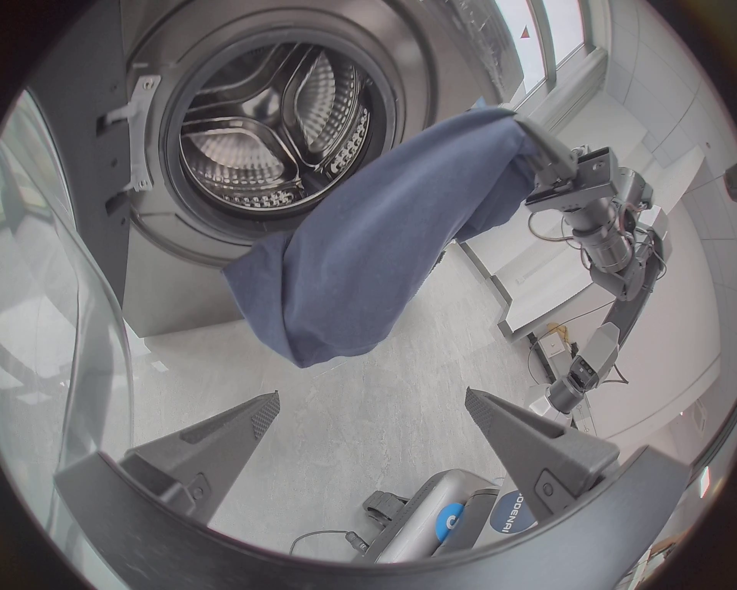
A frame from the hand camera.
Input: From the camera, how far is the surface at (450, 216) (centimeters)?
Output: About 13.2 centimeters.
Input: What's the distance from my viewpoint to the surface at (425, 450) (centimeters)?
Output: About 57.1 centimeters.
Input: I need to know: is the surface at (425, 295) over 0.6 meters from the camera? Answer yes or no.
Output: Yes.
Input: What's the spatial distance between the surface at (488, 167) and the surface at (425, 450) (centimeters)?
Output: About 78.8 centimeters.
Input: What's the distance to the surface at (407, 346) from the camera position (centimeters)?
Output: About 82.2 centimeters.
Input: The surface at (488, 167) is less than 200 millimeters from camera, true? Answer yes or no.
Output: Yes.
